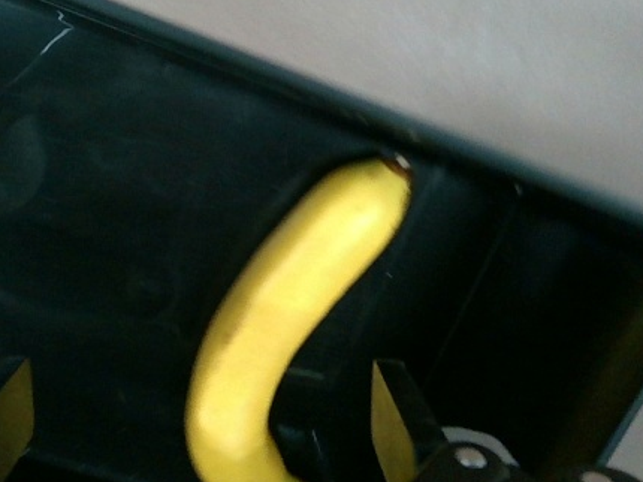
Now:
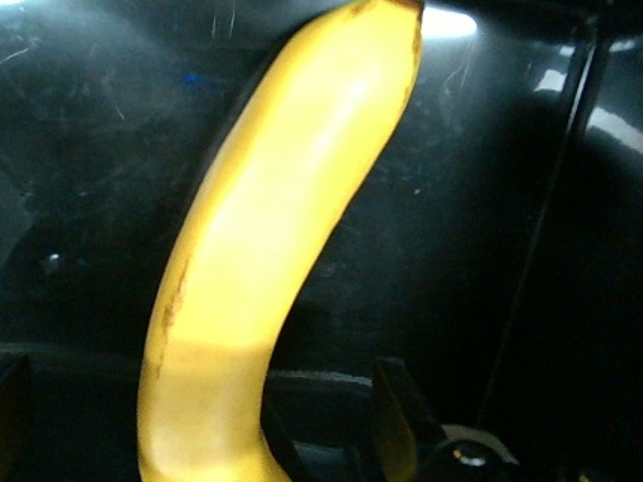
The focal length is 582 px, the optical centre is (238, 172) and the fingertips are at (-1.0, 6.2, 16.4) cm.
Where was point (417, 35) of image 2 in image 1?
[406, 194]
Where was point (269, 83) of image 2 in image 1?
[312, 207]
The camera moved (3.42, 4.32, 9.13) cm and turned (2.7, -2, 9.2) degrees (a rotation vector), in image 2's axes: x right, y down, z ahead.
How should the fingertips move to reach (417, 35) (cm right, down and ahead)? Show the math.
In image 1: (406, 194)
Lens distortion: small
Corrected for the turn = (406, 194) rotated by (-2.7, 2, -9.2) degrees = (432, 193)
Disparity in y = 193 - 35 = 158 px
Pixels from centre = 193 - 172 = 21 px
Depth = (focal length · move down - pixels from centre · move ahead) / disparity = (582 · 4.32 - 21 · 9.13) / 158 = (2514.24 - 191.73) / 158 = 2322.51 / 158 = 14.7 cm
Right of the camera = (x - centre x) · depth / focal length = (417 - 238) · 14.7 / 582 = 4.5 cm
Down from the camera = (y - centre y) · depth / focal length = (35 - 172) · 14.7 / 582 = -3.5 cm
Offset = (right, down, depth) - fingertips = (4.5, -3.5, 14.7) - (-1.0, 6.2, 16.4) = (5.5, -9.7, -1.7) cm
Between the fingers? no
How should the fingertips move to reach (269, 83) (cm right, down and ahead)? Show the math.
In image 1: (312, 207)
Lens distortion: small
Corrected for the turn = (312, 207) rotated by (-2.7, 2, -9.2) degrees = (340, 221)
Disparity in y = 221 - 83 = 138 px
Pixels from centre = 221 - 172 = 49 px
Depth = (focal length · move down - pixels from centre · move ahead) / disparity = (582 · 4.32 - 49 · 9.13) / 138 = (2514.24 - 447.37) / 138 = 2066.87 / 138 = 15.0 cm
Right of the camera = (x - centre x) · depth / focal length = (269 - 238) · 15.0 / 582 = 0.8 cm
Down from the camera = (y - centre y) · depth / focal length = (83 - 172) · 15.0 / 582 = -2.3 cm
Offset = (right, down, depth) - fingertips = (0.8, -2.3, 15.0) - (-1.0, 6.2, 16.4) = (1.8, -8.5, -1.4) cm
Between the fingers? no
